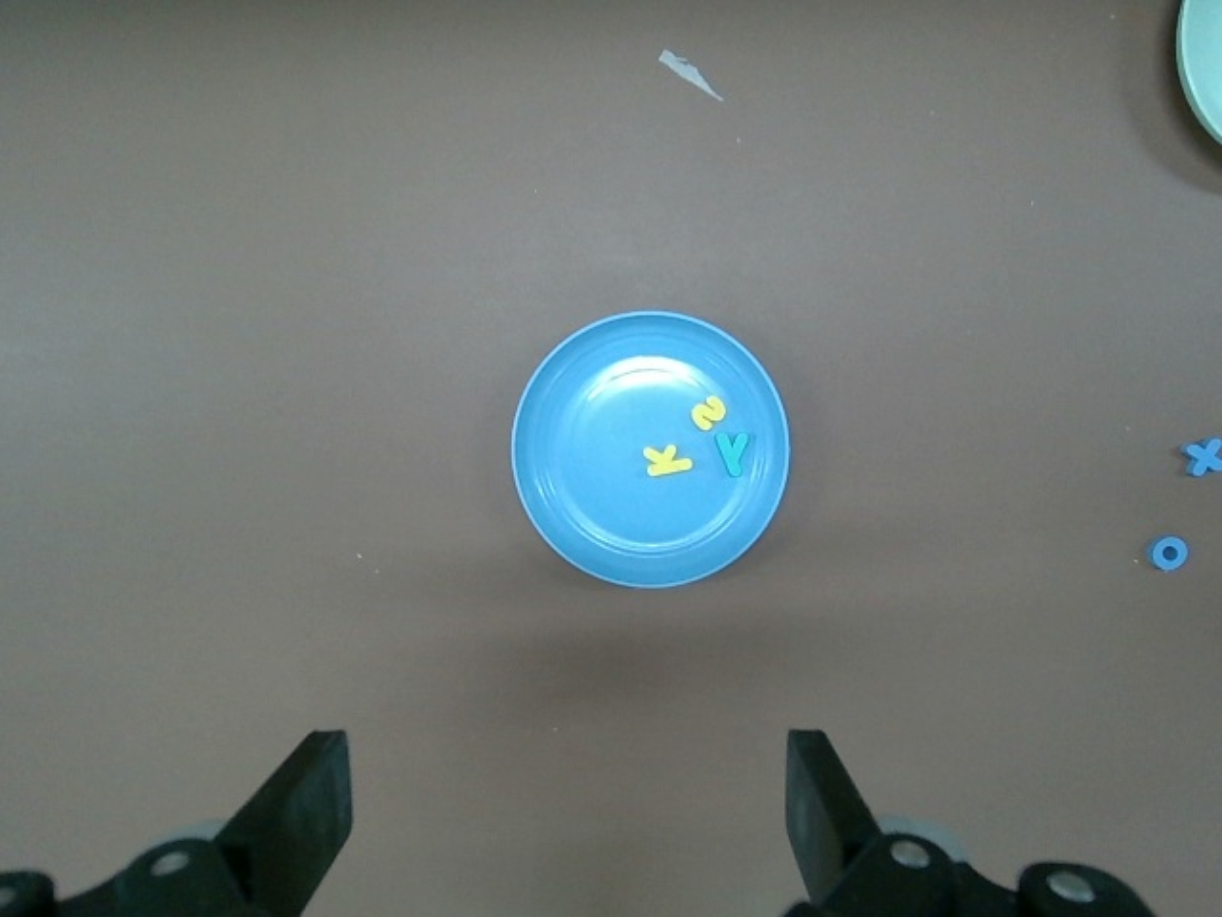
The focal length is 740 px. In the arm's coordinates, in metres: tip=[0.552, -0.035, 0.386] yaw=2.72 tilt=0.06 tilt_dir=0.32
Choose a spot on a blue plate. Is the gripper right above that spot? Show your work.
Blue plate: at (652, 430)
Going straight down, the gripper lands at: (627, 483)
Offset right in the image ≈ 0.018 m
Offset up in the image ≈ 0.038 m
Image right, in the arm's axes = (cos(yaw), sin(yaw)) = (cos(2.72), sin(2.72)) = (-0.912, 0.409)
Image up, in the arm's axes = (-sin(yaw), cos(yaw)) = (-0.409, -0.912)
Move = offset right × image right + offset up × image up = 0.018 × (-0.912, 0.409) + 0.038 × (-0.409, -0.912) = (-0.032, -0.027) m
Goal = tip + move = (0.552, -0.035) + (-0.032, -0.027) = (0.520, -0.062) m
Length of the move = √((-0.032)² + (-0.027)²) = 0.042 m
Lined up (within 0.02 m)? 0.042 ≥ 0.02, so no
